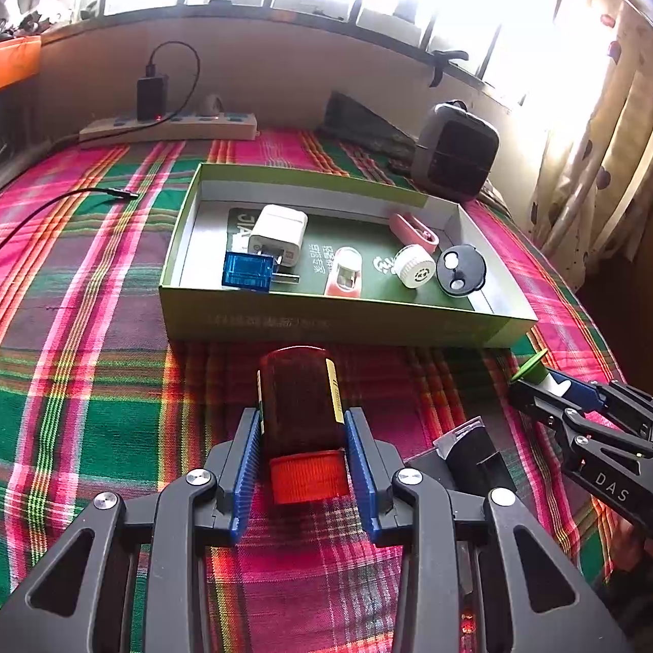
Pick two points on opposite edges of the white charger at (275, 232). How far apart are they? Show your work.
True size ≈ 3.3 cm
Opposite edges: (253, 226), (302, 241)
Apparent size = sqrt((302 - 253)^2 + (241 - 226)^2) = 51 px
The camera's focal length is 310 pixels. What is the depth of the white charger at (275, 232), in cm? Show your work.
Depth = focal length * true size / apparent size = 310 * 3.3 / 51 = 20.1 cm
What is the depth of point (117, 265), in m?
0.178
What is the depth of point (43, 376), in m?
0.121
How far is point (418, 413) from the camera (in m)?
0.155
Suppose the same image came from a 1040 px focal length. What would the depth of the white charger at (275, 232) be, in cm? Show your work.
Depth = focal length * true size / apparent size = 1040 * 3.3 / 51 = 67.3 cm
